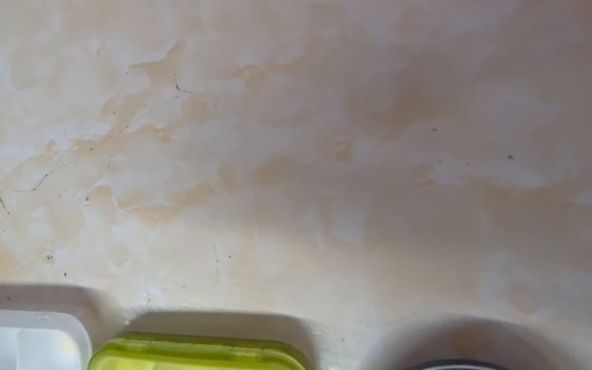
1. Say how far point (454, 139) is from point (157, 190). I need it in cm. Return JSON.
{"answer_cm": 12.1}
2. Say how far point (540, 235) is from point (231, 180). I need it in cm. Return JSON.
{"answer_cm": 11.2}
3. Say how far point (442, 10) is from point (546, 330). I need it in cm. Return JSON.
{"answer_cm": 11.1}
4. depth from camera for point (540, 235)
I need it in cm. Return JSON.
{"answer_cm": 16.9}
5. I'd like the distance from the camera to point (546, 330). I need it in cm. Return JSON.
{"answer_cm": 16.9}
